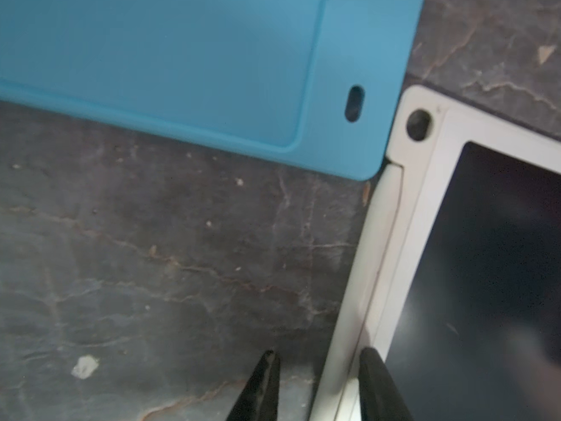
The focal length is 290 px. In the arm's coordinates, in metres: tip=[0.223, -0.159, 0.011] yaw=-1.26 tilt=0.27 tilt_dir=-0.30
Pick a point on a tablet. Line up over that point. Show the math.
Tablet: at (498, 291)
Going straight down, the gripper lands at: (314, 362)
Offset right in the image ≈ 0.064 m
Offset up in the image ≈ 0.020 m
Image right, in the arm's axes = (cos(yaw), sin(yaw)) = (cos(-1.26), sin(-1.26)) = (0.306, -0.952)
Image up, in the arm's axes = (-sin(yaw), cos(yaw)) = (0.952, 0.306)
Move = offset right × image right + offset up × image up = 0.064 × (0.306, -0.952) + 0.020 × (0.952, 0.306) = (0.039, -0.055) m
Goal = tip + move = (0.223, -0.159) + (0.039, -0.055) = (0.262, -0.214) m
Length of the move = √(0.039² + (-0.055)²) = 0.067 m
Lined up to begin with (within 0.02 m)? 0.067 ≥ 0.02, so no
